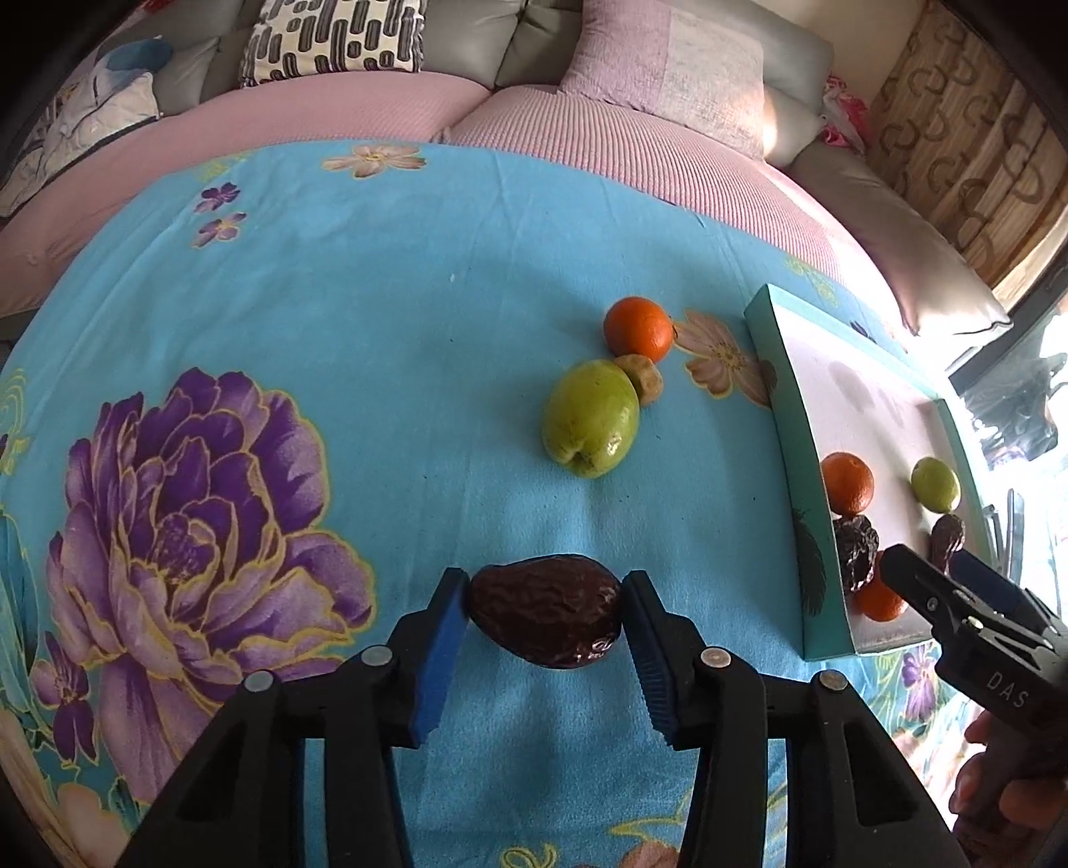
**Question:** If the wrinkled dark brown date at (551,610) and the orange at (639,326) swapped places, would the wrinkled dark brown date at (551,610) look smaller to the camera afterward?
**Answer:** yes

**Question:** If the gripper always grabs whichever remaining object is closest to the camera, would it grab the orange at (639,326) later than the wrinkled dark brown date at (551,610)?
**Answer:** yes

